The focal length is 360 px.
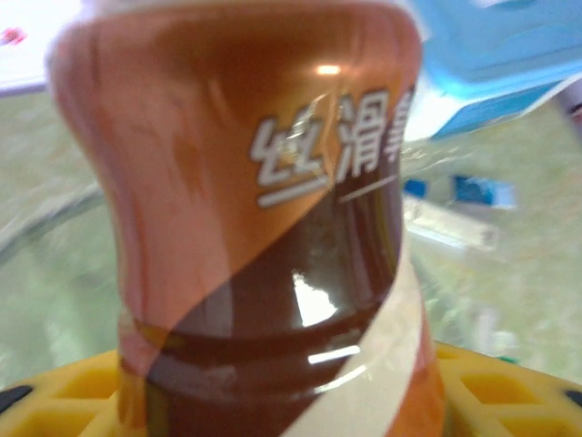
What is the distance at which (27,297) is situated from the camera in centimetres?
16.4

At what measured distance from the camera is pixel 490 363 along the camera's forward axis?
0.245ft

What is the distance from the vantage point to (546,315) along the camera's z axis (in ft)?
1.616

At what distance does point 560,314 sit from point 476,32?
0.396 m

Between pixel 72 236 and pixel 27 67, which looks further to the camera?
pixel 27 67

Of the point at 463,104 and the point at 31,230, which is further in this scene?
the point at 463,104

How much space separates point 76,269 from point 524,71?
18.38 inches

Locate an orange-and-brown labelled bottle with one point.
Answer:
(273, 200)

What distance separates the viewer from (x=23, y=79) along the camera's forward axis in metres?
0.488

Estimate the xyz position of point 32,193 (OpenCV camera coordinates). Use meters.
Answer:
(-0.328, -0.031, 0.448)

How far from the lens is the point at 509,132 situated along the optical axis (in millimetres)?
600

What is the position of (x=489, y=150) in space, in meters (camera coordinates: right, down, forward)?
(0.325, -0.110, 0.580)

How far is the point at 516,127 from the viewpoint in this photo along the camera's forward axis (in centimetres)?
60.6

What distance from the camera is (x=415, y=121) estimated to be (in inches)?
18.46

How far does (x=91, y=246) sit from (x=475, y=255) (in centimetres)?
49.2

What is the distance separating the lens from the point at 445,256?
50.1cm

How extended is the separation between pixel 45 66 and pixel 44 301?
1.489 ft

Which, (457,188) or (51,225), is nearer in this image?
(51,225)
